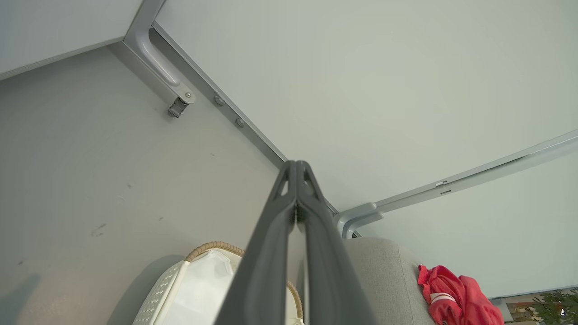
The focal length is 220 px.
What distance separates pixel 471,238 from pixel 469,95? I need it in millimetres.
648 mm.

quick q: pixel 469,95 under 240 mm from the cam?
No.

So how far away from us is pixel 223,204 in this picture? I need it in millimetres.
585 mm.

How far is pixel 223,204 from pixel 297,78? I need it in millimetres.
408 mm.

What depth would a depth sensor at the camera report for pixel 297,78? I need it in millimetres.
635 mm.

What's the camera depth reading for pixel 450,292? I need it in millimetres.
506 mm.

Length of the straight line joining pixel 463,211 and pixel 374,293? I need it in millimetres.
543 mm.

